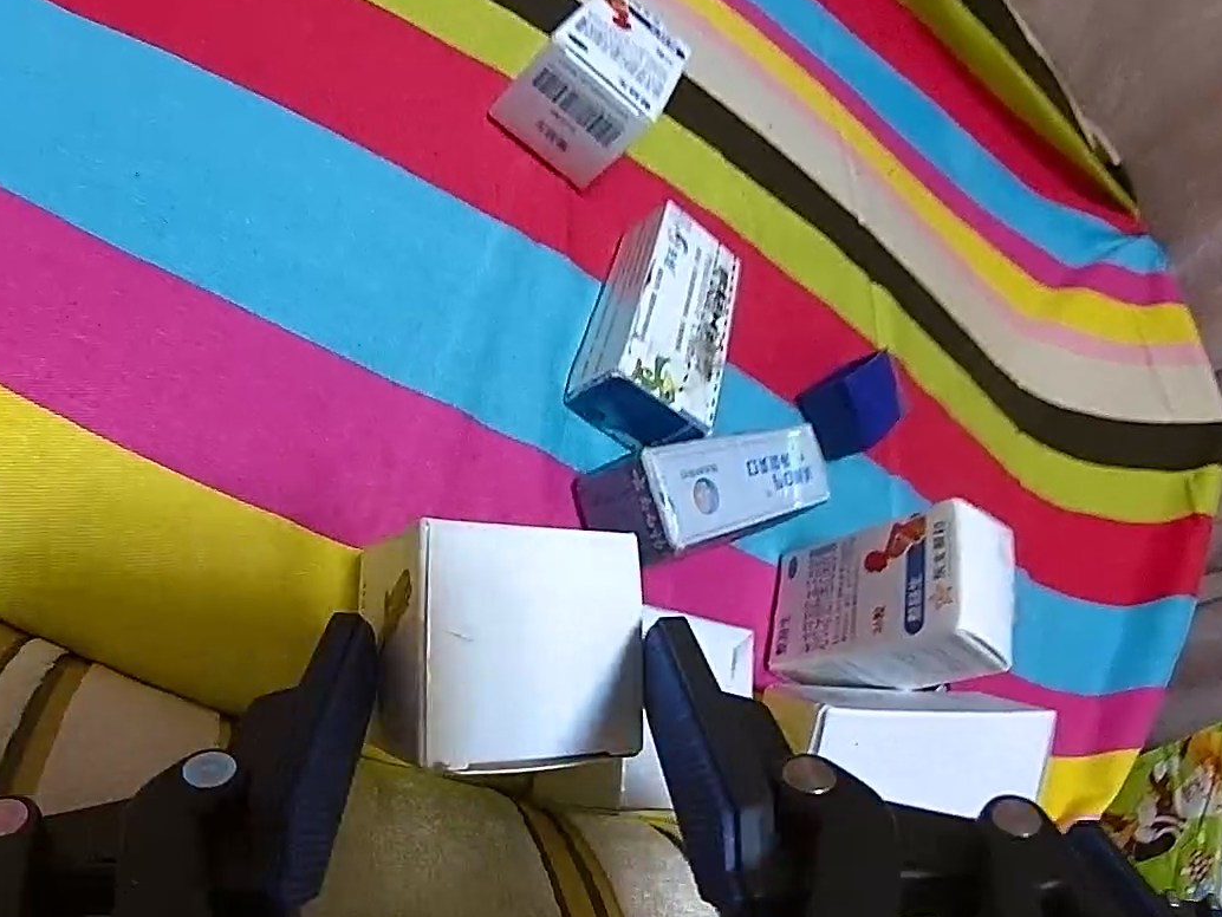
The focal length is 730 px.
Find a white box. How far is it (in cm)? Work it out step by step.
Position in the image: (520, 645)
Endpoints: (500, 776), (518, 526)
Size in pixels = √((518 − 500)² + (776 − 526)²) = 251 px
True size ≈ 3.8 cm
Depth = focal length × true size / size in pixels = 730 × 3.8 / 251 = 11.1 cm
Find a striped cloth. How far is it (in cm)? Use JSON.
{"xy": [69, 189], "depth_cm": 14.4}
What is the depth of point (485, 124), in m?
0.219
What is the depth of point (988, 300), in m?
0.446
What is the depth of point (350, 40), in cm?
20.3
